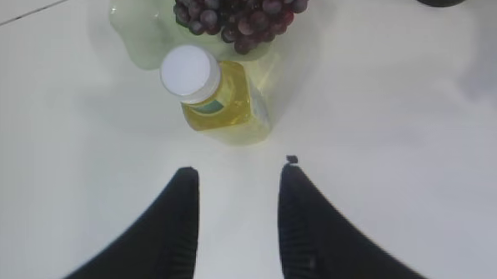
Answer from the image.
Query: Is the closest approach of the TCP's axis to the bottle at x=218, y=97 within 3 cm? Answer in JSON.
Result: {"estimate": false}
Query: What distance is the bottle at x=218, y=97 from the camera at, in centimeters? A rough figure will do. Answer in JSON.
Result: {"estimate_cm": 31}
